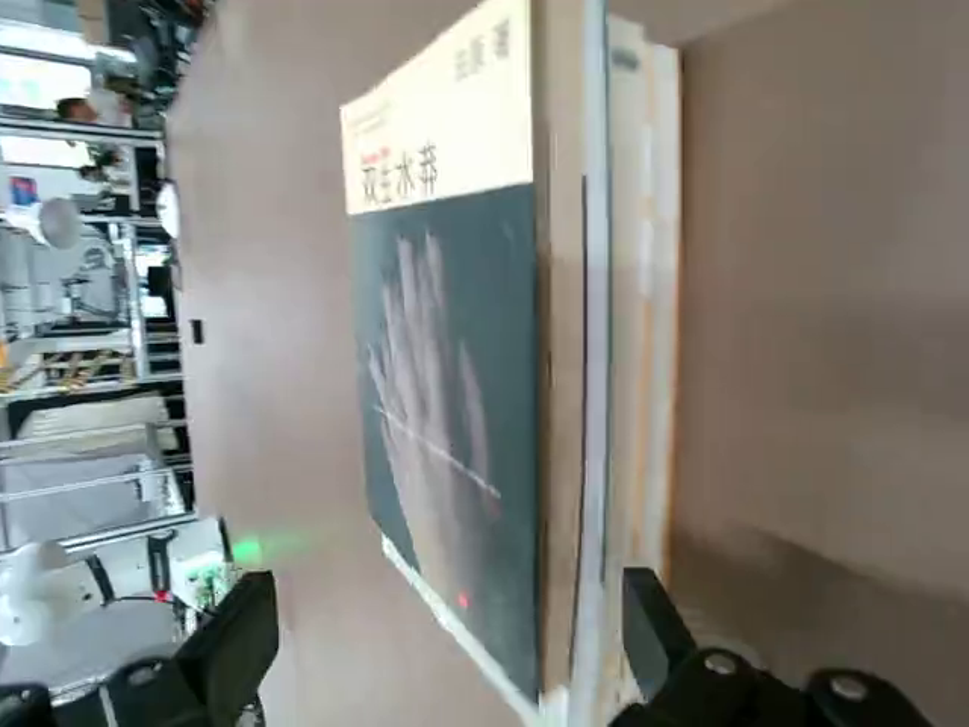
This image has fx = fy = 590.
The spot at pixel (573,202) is 5.0cm above the table.
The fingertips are 8.8cm off the table.
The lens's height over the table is 15.7cm.
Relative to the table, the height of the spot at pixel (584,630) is 3.8cm.
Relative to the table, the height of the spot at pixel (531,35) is 6.4cm.
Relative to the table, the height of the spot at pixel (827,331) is 0.0cm.
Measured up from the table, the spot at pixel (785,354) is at 0.0cm.
